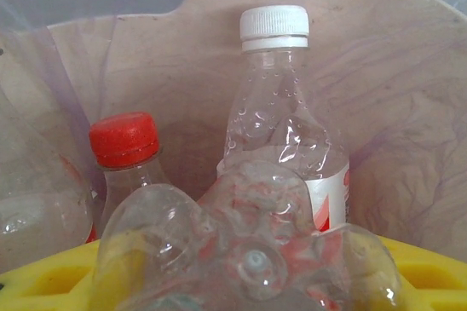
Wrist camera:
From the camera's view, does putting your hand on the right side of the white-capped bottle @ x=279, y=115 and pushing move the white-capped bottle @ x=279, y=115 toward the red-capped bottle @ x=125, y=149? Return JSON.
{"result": "yes"}

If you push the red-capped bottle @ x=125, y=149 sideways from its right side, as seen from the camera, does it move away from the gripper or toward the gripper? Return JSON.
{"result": "away from the gripper"}

